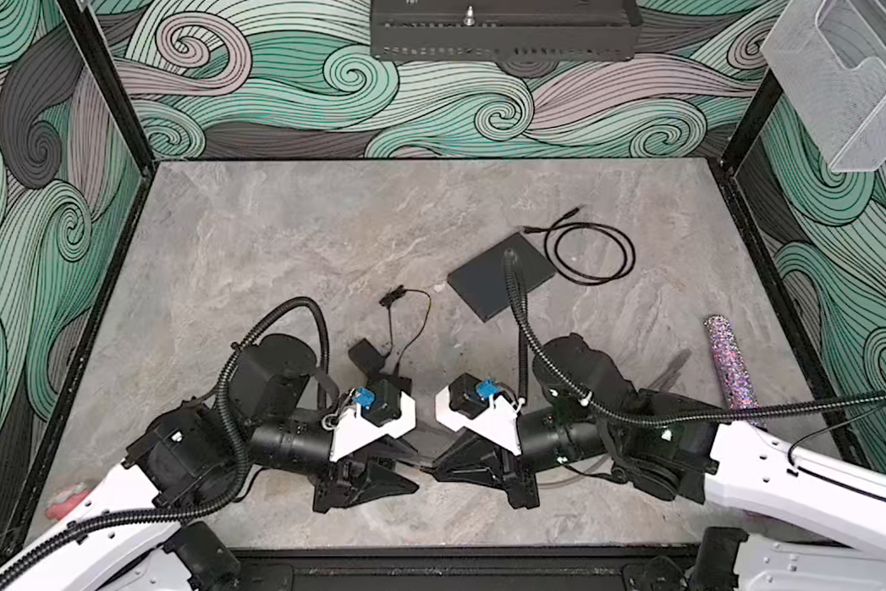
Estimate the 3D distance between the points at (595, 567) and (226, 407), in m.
0.537
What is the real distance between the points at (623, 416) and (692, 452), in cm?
6.3
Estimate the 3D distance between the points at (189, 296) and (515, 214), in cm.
60.2
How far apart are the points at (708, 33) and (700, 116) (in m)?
0.197
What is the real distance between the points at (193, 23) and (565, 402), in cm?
87.7
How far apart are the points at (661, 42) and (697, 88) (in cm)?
17.5
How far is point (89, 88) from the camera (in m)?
1.081
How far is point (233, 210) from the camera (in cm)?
116.6
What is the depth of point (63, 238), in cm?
100.1
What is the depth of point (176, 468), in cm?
50.8
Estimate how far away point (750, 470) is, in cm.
49.9
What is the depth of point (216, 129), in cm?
122.5
